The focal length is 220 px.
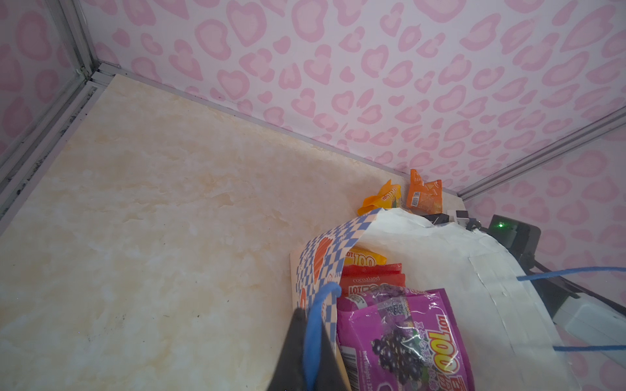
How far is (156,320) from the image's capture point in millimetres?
321

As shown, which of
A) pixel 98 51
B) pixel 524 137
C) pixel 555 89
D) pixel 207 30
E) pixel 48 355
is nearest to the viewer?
pixel 48 355

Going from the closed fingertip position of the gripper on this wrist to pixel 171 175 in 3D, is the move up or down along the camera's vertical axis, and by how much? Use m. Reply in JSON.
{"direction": "up", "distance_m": 0.086}

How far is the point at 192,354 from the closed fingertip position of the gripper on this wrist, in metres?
0.327

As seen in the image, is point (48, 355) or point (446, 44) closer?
point (48, 355)

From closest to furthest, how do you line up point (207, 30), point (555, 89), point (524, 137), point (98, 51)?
point (207, 30)
point (98, 51)
point (555, 89)
point (524, 137)

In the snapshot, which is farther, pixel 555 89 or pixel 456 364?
pixel 555 89

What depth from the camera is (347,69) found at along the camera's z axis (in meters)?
0.487

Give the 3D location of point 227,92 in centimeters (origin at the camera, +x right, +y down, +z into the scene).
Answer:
(-19.1, -23.7, 53.6)

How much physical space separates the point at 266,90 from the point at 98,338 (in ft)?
1.685

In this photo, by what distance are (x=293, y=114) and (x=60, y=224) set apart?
487 millimetres

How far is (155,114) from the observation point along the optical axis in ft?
1.510

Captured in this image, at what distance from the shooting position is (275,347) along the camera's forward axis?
0.369 metres

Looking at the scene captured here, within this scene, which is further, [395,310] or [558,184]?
[558,184]

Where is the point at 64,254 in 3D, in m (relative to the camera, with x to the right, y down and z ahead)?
(-0.342, 0.079, 0.309)

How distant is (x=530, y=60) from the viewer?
466 mm

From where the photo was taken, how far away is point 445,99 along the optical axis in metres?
0.543

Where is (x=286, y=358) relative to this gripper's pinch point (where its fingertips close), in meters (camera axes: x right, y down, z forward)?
(-0.005, -0.004, -0.027)

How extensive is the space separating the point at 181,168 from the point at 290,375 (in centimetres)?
45.5

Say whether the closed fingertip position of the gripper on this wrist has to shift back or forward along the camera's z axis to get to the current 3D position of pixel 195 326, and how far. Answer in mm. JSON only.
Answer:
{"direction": "forward", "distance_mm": 242}

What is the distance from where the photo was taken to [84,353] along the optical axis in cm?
27.8

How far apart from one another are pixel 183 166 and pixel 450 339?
0.511 meters

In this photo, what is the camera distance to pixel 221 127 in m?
0.516

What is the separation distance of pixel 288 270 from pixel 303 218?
0.381ft

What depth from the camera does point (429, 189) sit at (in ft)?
2.316

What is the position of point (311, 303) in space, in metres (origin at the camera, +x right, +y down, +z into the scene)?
(0.006, 0.101, 0.218)

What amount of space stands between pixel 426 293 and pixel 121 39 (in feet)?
2.318
